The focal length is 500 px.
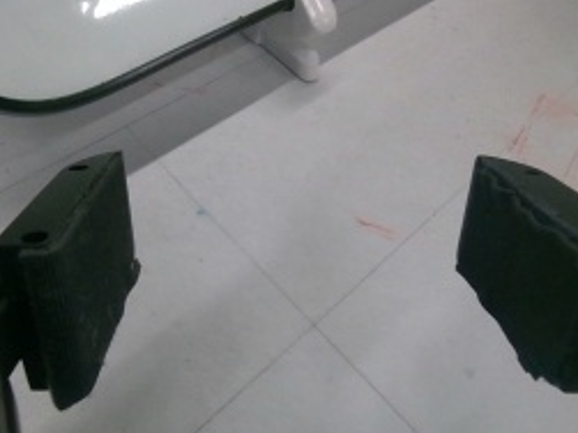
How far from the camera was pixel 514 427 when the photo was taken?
142 millimetres

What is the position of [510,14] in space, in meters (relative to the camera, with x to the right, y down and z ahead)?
(0.109, -0.099, 0.255)

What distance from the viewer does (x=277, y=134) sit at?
0.600 ft

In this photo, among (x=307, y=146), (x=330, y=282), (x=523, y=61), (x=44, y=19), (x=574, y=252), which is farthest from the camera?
(x=523, y=61)

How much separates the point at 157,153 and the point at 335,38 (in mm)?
98

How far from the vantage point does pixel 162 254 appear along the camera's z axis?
149mm

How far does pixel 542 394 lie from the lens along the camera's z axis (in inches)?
5.88

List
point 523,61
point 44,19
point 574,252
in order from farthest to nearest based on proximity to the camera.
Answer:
point 523,61 → point 44,19 → point 574,252

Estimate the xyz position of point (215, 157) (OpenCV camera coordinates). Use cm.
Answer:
(-2.5, -2.0, 17.2)

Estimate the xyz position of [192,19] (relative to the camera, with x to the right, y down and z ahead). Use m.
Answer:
(-0.029, -0.060, 0.152)

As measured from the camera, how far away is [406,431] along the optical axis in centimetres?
13.5

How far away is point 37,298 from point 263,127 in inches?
4.84

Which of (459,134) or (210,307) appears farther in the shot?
(459,134)

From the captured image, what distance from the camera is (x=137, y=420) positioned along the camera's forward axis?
12.3 cm

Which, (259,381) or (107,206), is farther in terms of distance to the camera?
(259,381)

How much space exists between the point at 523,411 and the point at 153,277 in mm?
115

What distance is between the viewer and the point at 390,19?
0.766ft

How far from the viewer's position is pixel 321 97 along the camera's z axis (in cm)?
19.8

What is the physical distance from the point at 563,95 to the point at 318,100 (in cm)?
11.5

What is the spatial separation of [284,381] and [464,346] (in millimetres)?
57

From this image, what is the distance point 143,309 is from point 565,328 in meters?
0.103

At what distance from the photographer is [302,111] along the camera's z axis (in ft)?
0.629

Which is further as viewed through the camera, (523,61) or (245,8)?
(523,61)
